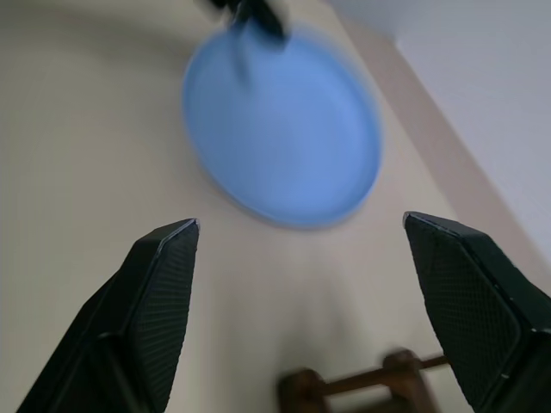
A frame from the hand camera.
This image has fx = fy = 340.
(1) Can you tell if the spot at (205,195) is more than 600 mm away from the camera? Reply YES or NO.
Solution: NO
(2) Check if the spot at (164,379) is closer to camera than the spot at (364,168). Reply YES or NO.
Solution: YES
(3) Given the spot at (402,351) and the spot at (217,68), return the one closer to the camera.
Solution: spot at (402,351)
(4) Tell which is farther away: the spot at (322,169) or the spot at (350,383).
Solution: spot at (322,169)
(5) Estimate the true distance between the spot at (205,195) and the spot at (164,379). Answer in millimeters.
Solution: 192
